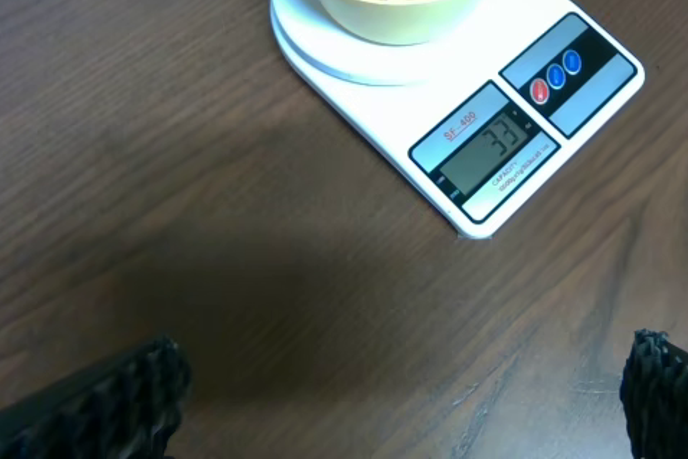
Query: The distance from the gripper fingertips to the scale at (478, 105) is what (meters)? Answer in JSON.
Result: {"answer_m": 0.191}
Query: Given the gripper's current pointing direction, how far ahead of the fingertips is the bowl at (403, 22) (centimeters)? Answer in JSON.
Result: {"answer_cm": 17.2}
